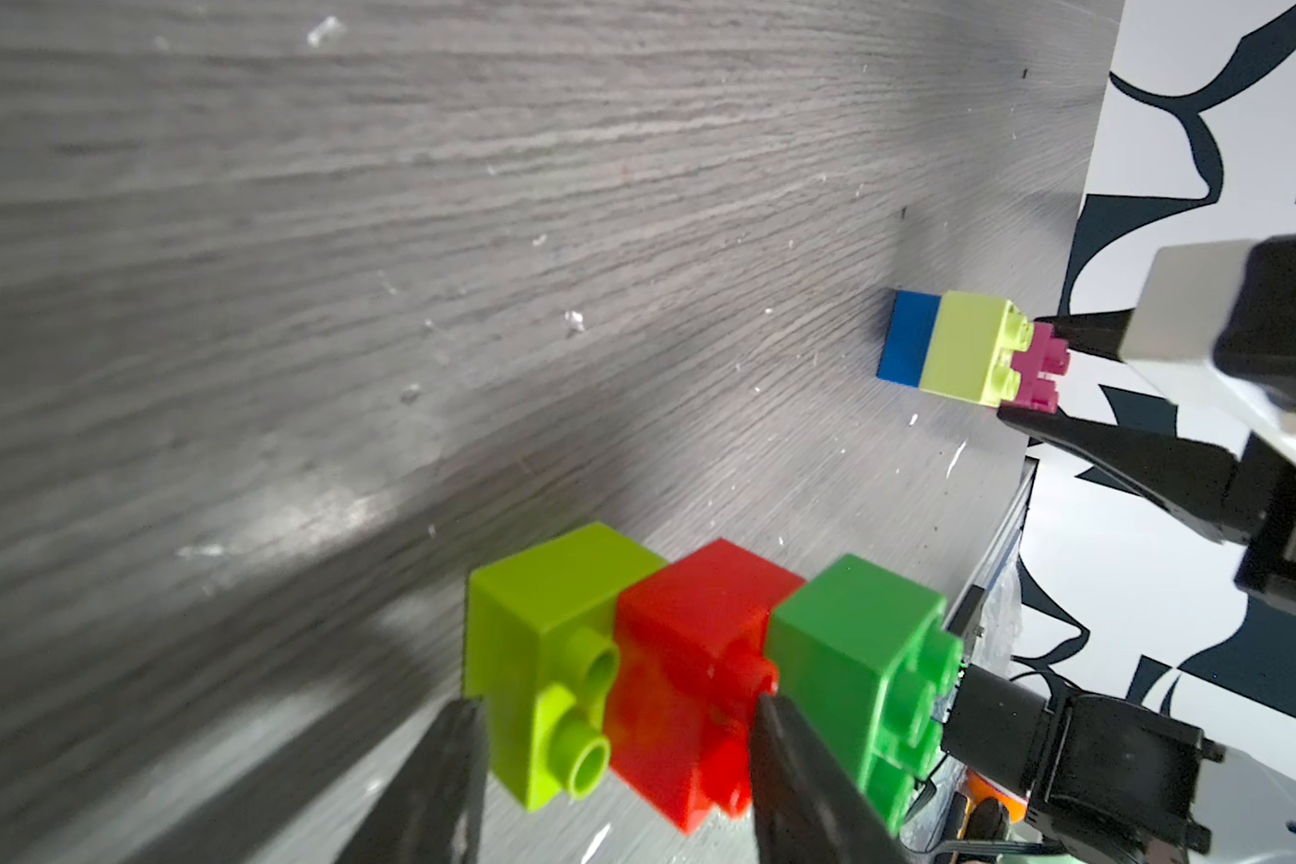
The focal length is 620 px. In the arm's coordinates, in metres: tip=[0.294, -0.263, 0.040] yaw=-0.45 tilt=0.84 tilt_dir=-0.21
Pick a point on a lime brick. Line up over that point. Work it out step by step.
Lime brick: at (546, 619)
Spot straight below the gripper: (605, 734)
Error right in the picture ≈ -0.006 m
Error up in the picture ≈ 0.019 m
Picture right, in the arm's axes = (cos(yaw), sin(yaw)) = (cos(-0.45), sin(-0.45)) = (0.900, -0.435)
Picture up, in the arm's axes = (-sin(yaw), cos(yaw)) = (0.435, 0.900)
Move = error right · picture right + error up · picture up = -0.006 · (0.900, -0.435) + 0.019 · (0.435, 0.900) = (0.003, 0.020) m
Goal = tip + move = (0.294, -0.263) + (0.003, 0.020) = (0.297, -0.243) m
Length of the move = √(0.003² + 0.020²) = 0.02022 m
Lined up before moving (within 0.02 m)? 0.02022 ≥ 0.02, so no
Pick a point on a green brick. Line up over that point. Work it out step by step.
Green brick: at (852, 629)
Spot straight below the gripper: (605, 734)
Error right in the picture ≈ 0.029 m
Error up in the picture ≈ 0.014 m
Picture right, in the arm's axes = (cos(yaw), sin(yaw)) = (cos(-0.45), sin(-0.45)) = (0.900, -0.435)
Picture up, in the arm's axes = (-sin(yaw), cos(yaw)) = (0.435, 0.900)
Move = error right · picture right + error up · picture up = 0.029 · (0.900, -0.435) + 0.014 · (0.435, 0.900) = (0.032, 0.000) m
Goal = tip + move = (0.294, -0.263) + (0.032, 0.000) = (0.326, -0.263) m
Length of the move = √(0.032² + 0.000²) = 0.032 m
Lined up before moving (within 0.02 m)? 0.032 ≥ 0.02, so no
